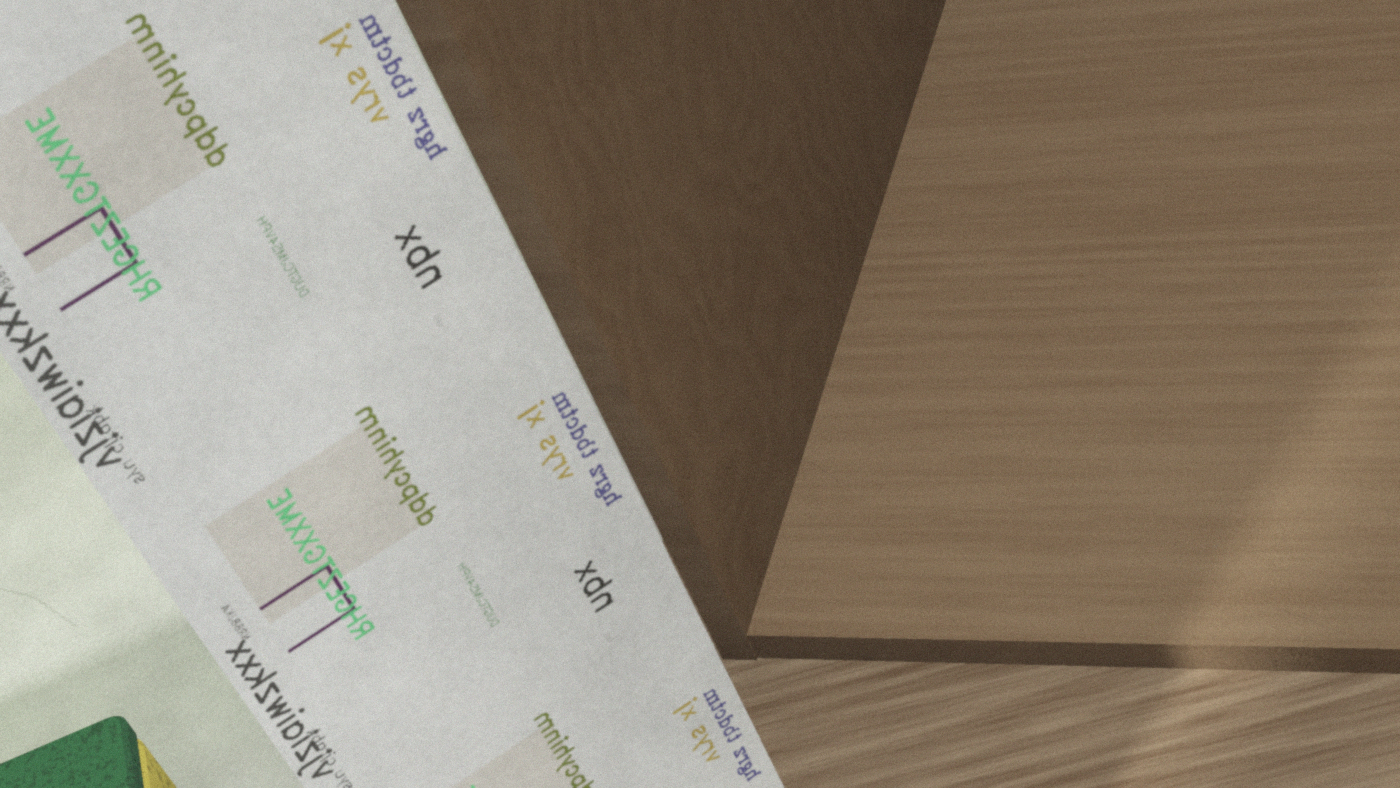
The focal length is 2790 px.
distance from camera to the spot at pixel (1198, 471) (cm) = 50.1
the spot at pixel (961, 582) z-depth (cm) = 50.0
more remote of the spot at pixel (454, 103) and the spot at pixel (1104, 159) = spot at pixel (1104, 159)
dist the spot at pixel (961, 582) to the spot at pixel (454, 103) (cm) = 13.9
the spot at pixel (592, 315) distance to camera (cm) = 45.1
estimated depth of the spot at pixel (1150, 698) (cm) = 47.8
